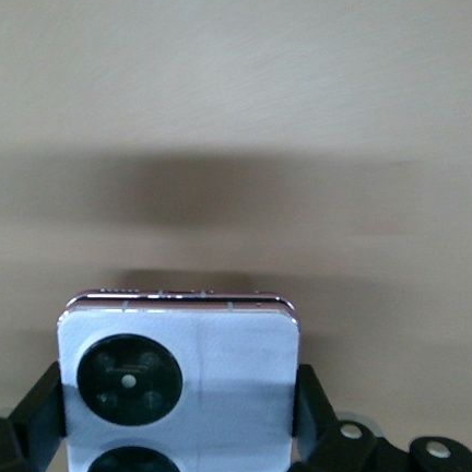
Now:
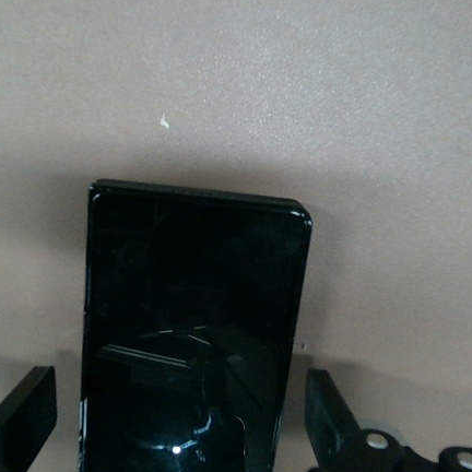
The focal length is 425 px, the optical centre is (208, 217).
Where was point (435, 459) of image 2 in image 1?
on the gripper
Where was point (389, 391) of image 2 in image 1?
out of view
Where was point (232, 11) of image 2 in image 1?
out of view
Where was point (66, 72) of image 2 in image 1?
out of view
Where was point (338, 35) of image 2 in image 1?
out of view
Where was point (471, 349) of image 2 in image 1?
out of view
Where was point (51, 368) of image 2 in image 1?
on the gripper
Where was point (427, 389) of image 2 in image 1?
out of view
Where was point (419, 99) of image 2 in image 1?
out of view
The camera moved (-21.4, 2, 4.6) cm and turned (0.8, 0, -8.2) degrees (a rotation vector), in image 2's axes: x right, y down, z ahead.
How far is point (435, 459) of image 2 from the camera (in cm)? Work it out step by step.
Match in image 1: it moves with the camera, so can't triangulate
Depth ≈ 15.2 cm
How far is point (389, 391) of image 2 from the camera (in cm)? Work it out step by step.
Match in image 1: out of view, so can't triangulate
Depth ≈ 15.5 cm
